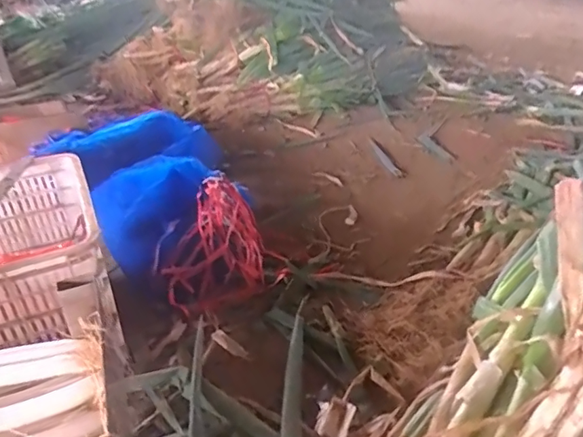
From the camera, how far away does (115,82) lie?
1.91 meters

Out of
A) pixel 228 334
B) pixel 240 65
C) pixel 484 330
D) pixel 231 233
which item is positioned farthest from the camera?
pixel 240 65

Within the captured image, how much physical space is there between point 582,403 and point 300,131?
53.74 inches

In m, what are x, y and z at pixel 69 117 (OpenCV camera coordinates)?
(-0.695, -0.316, 1.533)

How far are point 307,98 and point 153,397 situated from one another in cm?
132.6

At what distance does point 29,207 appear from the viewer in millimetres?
931

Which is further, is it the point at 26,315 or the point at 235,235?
the point at 235,235

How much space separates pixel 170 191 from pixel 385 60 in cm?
118.6

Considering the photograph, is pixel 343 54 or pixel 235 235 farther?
pixel 343 54

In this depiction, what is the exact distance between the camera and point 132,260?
42.58 inches

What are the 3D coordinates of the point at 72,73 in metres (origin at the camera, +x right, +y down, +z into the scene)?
(-0.810, -0.536, 1.809)

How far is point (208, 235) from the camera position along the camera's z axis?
43.15 inches

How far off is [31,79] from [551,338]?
5.837ft

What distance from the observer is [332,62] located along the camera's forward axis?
77.50 inches

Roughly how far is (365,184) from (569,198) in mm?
811

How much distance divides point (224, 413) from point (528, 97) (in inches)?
71.86

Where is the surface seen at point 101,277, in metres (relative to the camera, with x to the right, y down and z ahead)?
(-0.299, 0.092, 0.770)

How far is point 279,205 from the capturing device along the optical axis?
121.5cm

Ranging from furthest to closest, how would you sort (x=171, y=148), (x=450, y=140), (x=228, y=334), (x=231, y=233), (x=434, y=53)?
1. (x=434, y=53)
2. (x=450, y=140)
3. (x=171, y=148)
4. (x=231, y=233)
5. (x=228, y=334)

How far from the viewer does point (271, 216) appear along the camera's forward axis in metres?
1.20

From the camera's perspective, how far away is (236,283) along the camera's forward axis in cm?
101.8

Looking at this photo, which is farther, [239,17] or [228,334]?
[239,17]

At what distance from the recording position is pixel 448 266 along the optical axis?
3.883ft
